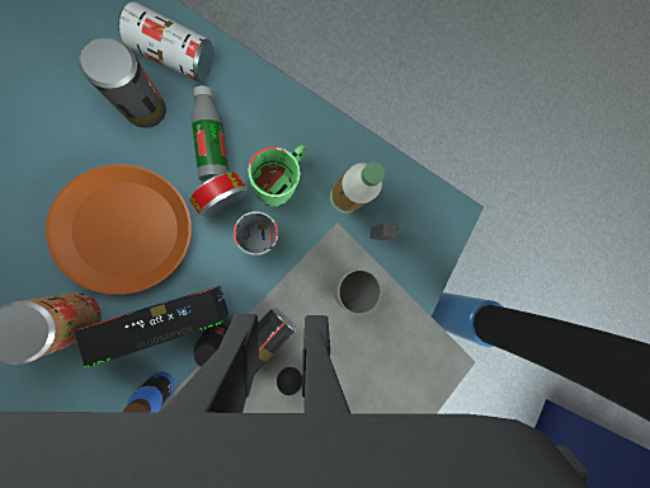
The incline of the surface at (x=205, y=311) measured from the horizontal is 0°.
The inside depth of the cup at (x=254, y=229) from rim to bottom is 2.6 inches.
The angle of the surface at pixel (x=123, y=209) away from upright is 90°.
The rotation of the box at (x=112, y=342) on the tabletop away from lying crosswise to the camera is 17°.
